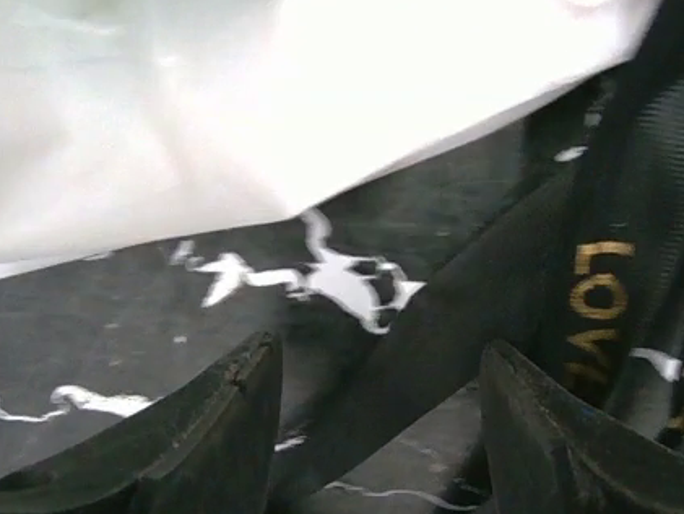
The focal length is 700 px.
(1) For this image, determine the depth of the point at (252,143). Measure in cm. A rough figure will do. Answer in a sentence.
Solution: It's 12 centimetres away.
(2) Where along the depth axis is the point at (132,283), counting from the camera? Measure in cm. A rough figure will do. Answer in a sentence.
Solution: The point at (132,283) sits about 16 centimetres away.
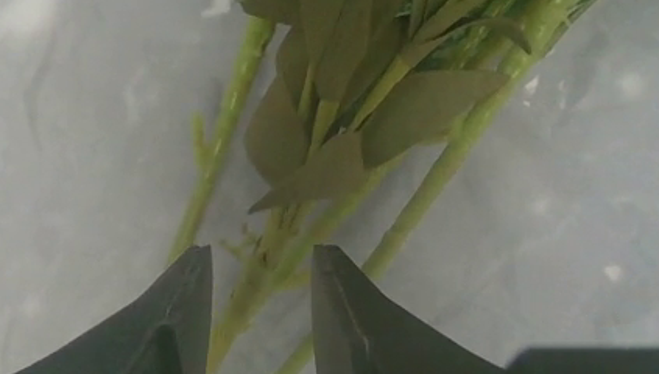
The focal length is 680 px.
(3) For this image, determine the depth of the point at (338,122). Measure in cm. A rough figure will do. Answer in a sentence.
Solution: It's 14 centimetres away.
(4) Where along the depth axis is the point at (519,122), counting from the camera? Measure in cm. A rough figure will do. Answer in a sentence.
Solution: The point at (519,122) sits about 17 centimetres away.
